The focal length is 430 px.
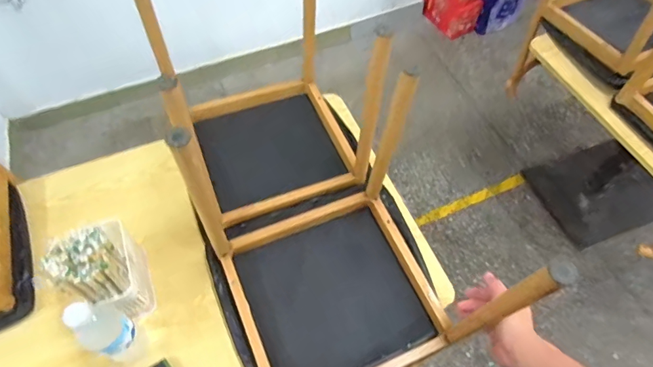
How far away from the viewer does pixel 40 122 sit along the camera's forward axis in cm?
173.7

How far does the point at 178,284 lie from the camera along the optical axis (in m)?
0.787

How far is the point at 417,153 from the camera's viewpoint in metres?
1.809

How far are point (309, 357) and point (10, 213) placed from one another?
0.668 meters

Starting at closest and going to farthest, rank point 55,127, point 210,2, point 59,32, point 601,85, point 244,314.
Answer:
1. point 244,314
2. point 601,85
3. point 59,32
4. point 55,127
5. point 210,2

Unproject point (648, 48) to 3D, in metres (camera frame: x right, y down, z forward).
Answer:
(0.726, -0.306, 0.960)

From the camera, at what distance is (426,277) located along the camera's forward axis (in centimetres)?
80.4

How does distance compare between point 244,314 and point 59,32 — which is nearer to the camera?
point 244,314

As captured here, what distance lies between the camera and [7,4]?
1.365 m

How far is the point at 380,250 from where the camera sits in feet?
2.686

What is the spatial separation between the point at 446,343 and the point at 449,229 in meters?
0.966

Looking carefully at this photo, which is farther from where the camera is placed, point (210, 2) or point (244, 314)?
point (210, 2)

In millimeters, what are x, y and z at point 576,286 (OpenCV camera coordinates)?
(890, 365, 1515)

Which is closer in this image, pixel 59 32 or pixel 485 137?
pixel 59 32

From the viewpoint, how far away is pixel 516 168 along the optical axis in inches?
69.09

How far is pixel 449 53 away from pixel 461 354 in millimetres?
1335

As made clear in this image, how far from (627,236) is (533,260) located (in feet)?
1.144

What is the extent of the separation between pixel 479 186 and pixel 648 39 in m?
0.861

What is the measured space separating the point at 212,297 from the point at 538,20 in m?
1.126

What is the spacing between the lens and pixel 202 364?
74.3 cm

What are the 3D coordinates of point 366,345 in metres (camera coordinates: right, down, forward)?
(0.070, 0.285, 0.750)

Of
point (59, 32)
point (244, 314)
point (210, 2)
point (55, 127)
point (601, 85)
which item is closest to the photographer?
point (244, 314)

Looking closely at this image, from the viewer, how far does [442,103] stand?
1.921m
